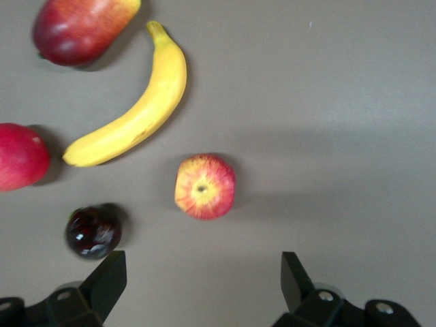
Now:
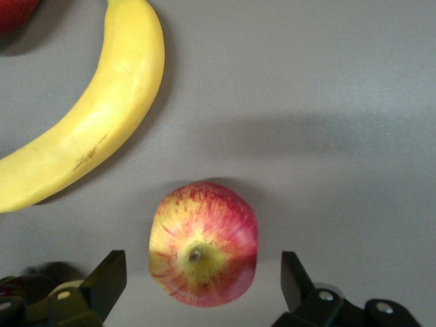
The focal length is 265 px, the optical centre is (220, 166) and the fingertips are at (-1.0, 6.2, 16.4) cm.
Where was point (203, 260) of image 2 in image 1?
[205, 191]
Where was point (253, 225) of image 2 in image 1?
[233, 175]
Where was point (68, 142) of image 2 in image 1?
[130, 126]
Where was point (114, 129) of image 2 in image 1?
[157, 119]
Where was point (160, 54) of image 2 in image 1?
[185, 77]
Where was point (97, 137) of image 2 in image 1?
[147, 123]
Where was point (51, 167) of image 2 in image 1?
[119, 139]
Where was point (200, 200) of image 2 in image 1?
[205, 159]
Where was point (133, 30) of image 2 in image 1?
[171, 64]
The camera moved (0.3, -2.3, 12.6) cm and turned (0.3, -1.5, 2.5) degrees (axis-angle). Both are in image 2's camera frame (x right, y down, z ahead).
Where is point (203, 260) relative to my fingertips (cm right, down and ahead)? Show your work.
Same point in image 1: (205, 191)
Lens distortion: small
Corrected for the turn = (205, 191) rotated by (-0.3, 1.5, -2.5) degrees = (213, 193)
Disparity in y = 193 - 260 = -67 px
Pixels from centre = 193 - 166 = 27 px
Depth = (focal length * move down - pixels from centre * move ahead) / disparity = (265 * (-2.3) - 27 * 12.6) / (-67) = (-609.5 - 340.2) / (-67) = -949.7 / (-67) = 14.2 cm
Right of the camera = (x - centre x) * depth / focal length = (203 - 220) * 14.2 / 265 = -0.9 cm
Down from the camera = (y - centre y) * depth / focal length = (260 - 166) * 14.2 / 265 = 5.0 cm
From the fingertips = (right, down, depth) - fingertips = (-0.9, 5.0, 14.2) - (-1.0, 6.2, 16.4) = (0.1, -1.2, -2.2) cm
Between the fingers? maybe
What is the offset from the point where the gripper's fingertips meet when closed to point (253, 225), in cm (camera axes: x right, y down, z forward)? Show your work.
Same point in image 1: (233, 175)
Lens distortion: small
Corrected for the turn = (233, 175) rotated by (-0.3, 1.5, -2.5) degrees = (240, 176)
Disparity in y = 176 - 225 = -49 px
Pixels from centre = 176 - 166 = 10 px
Depth = (focal length * move down - pixels from centre * move ahead) / disparity = (265 * (-2.3) - 10 * 12.6) / (-49) = (-609.5 - 126) / (-49) = -735.5 / (-49) = 15.0 cm
Right of the camera = (x - centre x) * depth / focal length = (253 - 220) * 15.0 / 265 = 1.9 cm
Down from the camera = (y - centre y) * depth / focal length = (225 - 166) * 15.0 / 265 = 3.3 cm
From the fingertips = (right, down, depth) - fingertips = (1.9, 3.3, 15.0) - (-1.0, 6.2, 16.4) = (2.9, -2.9, -1.4) cm
Between the fingers? no
